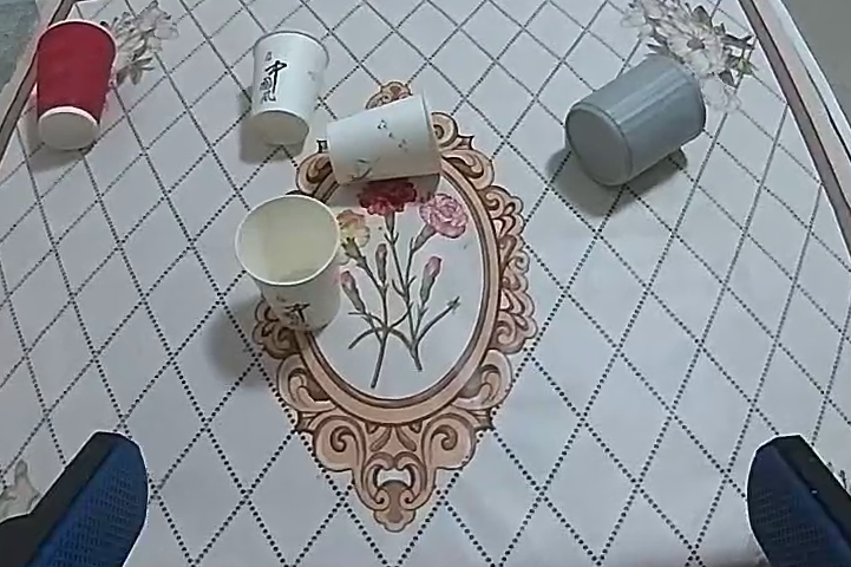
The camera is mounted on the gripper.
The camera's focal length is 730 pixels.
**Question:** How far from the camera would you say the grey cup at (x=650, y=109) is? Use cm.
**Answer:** Close to 58.1 centimetres.

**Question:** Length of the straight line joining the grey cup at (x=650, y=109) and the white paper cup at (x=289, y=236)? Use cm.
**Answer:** They're about 30.8 centimetres apart.

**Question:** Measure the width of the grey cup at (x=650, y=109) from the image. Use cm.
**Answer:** My estimate is 7.6 centimetres.

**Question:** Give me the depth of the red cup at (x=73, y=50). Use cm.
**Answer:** It's 63.3 centimetres away.

